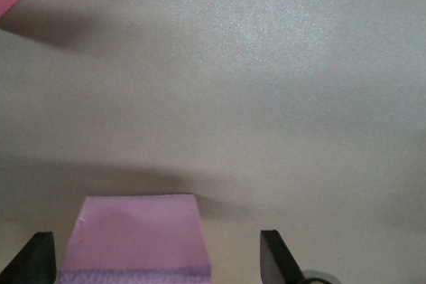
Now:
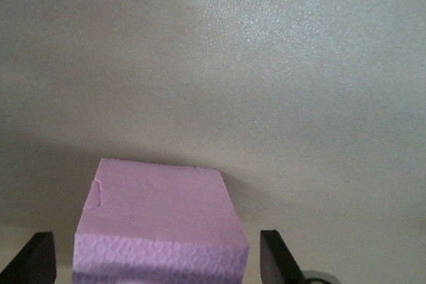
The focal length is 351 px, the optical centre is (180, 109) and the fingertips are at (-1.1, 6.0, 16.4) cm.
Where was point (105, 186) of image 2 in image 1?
[87, 224]
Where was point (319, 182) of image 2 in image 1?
[289, 186]
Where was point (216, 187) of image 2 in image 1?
[188, 212]
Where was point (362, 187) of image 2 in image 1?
[329, 189]
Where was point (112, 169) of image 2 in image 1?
[95, 206]
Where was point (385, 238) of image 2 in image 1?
[358, 236]
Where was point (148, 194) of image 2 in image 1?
[125, 226]
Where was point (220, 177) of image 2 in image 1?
[194, 201]
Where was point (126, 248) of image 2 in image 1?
[104, 278]
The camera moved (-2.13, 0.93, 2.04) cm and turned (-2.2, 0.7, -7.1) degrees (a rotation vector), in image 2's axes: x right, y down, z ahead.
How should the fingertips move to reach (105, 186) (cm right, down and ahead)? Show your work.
Match in image 1: (87, 224)
Lens distortion: small
With the camera's turn undone = (87, 224) rotated by (2.2, -0.7, 7.1) degrees = (71, 197)
Shift in x = 71 - 105 = -34 px
Pixels from centre = 71 - 180 = -109 px
Depth = (focal length · move right - pixels from centre · move ahead) / shift = (351 · (-2.13) - (-109) · 2.04) / (-34) = (-747.63 - (-222.36)) / (-34) = -525.27 / (-34) = 15.4 cm
Right of the camera = (x - centre x) · depth / focal length = (105 - 180) · 15.4 / 351 = -3.3 cm
Down from the camera = (y - centre y) · depth / focal length = (186 - 109) · 15.4 / 351 = 3.4 cm
From the fingertips = (right, down, depth) - fingertips = (-3.3, 3.4, 15.4) - (-1.1, 6.0, 16.4) = (-2.2, -2.6, -1.0) cm
Between the fingers? no
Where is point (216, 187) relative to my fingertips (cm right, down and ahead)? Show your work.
Match in image 1: (188, 212)
Lens distortion: small
With the camera's turn undone = (188, 212) rotated by (2.2, -0.7, 7.1) degrees = (172, 197)
Shift in x = 172 - 216 = -44 px
Pixels from centre = 172 - 180 = -8 px
Depth = (focal length · move right - pixels from centre · move ahead) / shift = (351 · (-2.13) - (-8) · 2.04) / (-44) = (-747.63 - (-16.32)) / (-44) = -731.31 / (-44) = 16.6 cm
Right of the camera = (x - centre x) · depth / focal length = (216 - 180) · 16.6 / 351 = 1.7 cm
Down from the camera = (y - centre y) · depth / focal length = (187 - 109) · 16.6 / 351 = 3.7 cm
From the fingertips = (right, down, depth) - fingertips = (1.7, 3.7, 16.6) - (-1.1, 6.0, 16.4) = (2.8, -2.3, 0.2) cm
Between the fingers? no
